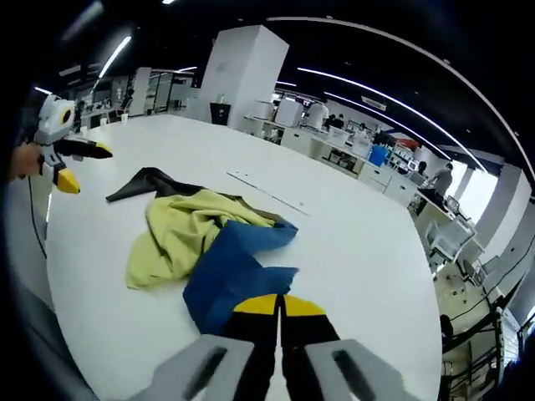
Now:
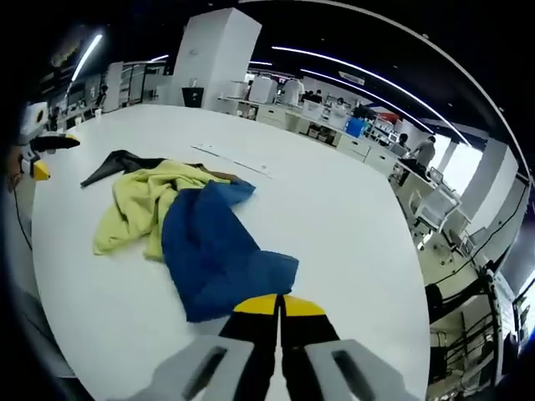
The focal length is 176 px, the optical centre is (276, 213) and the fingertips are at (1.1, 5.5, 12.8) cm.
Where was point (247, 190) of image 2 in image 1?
[291, 232]
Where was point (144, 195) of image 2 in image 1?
[189, 232]
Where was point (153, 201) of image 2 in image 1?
[200, 241]
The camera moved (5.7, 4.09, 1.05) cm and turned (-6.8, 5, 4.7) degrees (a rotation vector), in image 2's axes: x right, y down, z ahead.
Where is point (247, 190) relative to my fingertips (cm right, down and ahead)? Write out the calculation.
Same point in image 1: (291, 232)
Lens distortion: small
With the camera's turn undone = (291, 232) rotated by (6.8, -5, -4.7) degrees = (276, 210)
Shift in x = 276 − 247 = 29 px
Pixels from centre = 276 − 276 = 0 px
Depth = (focal length × move right − pixels from centre × move ahead) / shift = (176 × 5.7 − 0 × 1.05) / 29 = (1003.2 − 0) / 29 = 1003.2 / 29 = 34.6 cm
Right of the camera ≈ -5.9 cm
Down from the camera ≈ -4.6 cm
Offset = (right, down, depth) − fingertips = (-5.9, -4.6, 34.6) − (1.1, 5.5, 12.8) = (-7.0, -10.1, 21.8) cm
Between the fingers? no
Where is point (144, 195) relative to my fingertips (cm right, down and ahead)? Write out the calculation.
Same point in image 1: (189, 232)
Lens distortion: too large to triangulate
Depth by eye ≈ 22.0 cm
Right of the camera ≈ -20.9 cm
Down from the camera ≈ -2.8 cm
Offset = (right, down, depth) − fingertips = (-20.9, -2.8, 22.0) − (1.1, 5.5, 12.8) = (-22.0, -8.3, 9.2) cm
Between the fingers? no
